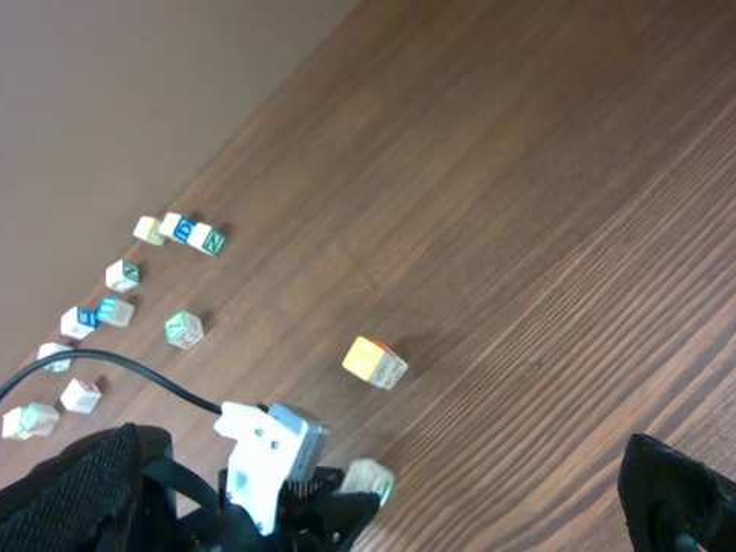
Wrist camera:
When you look at this photo, can you tell me which of the two, the surface at 55,301 or the surface at 206,373, is positioned farther away from the camera that took it?
the surface at 55,301
When you look at this photo, can you tell me which of the two, the surface at 529,356 or the surface at 301,192, is positioned farther away from the camera that took it?
the surface at 301,192
When you look at this photo, can you tell me which of the two, the surface at 405,365 or the surface at 402,144, is positioned farther away from the camera that took it?
the surface at 402,144
